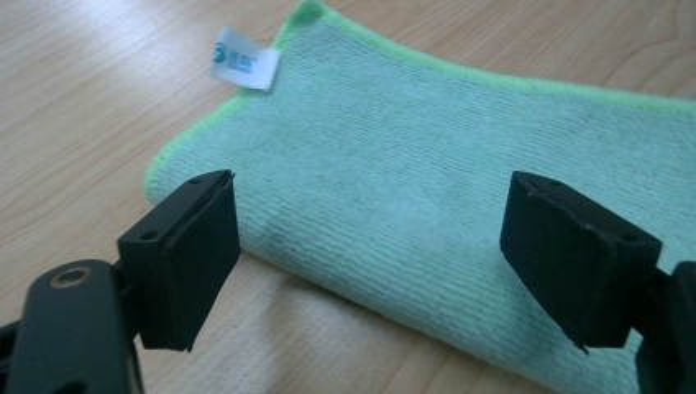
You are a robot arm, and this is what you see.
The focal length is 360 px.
The width across the small white care tag near column 245, row 61 works out to 0.027 meters.
